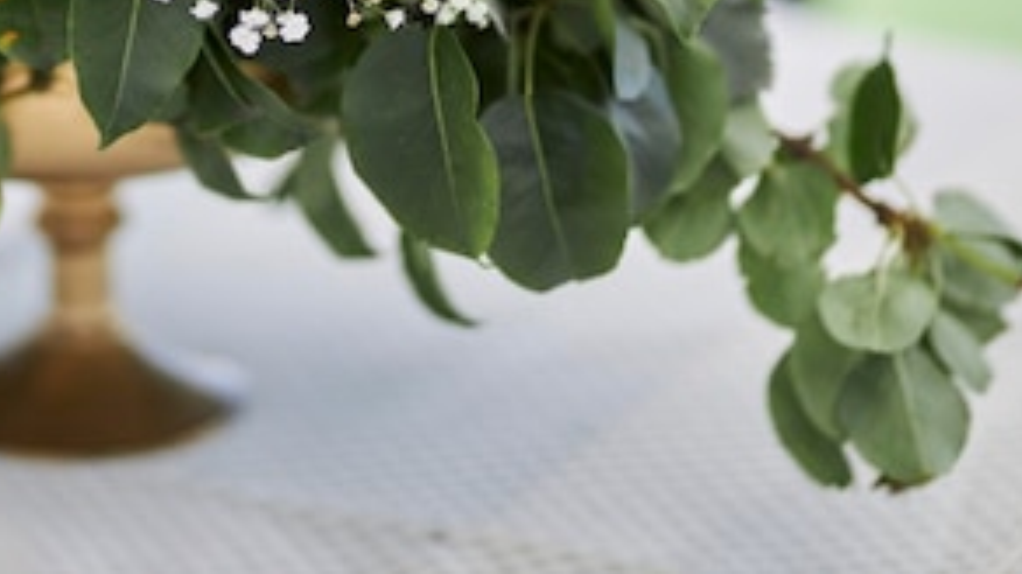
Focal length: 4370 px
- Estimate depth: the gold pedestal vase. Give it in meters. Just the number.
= 1.41
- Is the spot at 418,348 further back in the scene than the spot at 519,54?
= yep
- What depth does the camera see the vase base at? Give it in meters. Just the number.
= 1.38
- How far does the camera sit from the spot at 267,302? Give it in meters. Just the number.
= 1.49
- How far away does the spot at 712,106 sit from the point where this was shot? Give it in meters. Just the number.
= 1.21
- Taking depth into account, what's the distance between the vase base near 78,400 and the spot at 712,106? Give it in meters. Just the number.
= 0.27
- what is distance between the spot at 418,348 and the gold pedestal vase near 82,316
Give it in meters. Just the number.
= 0.12
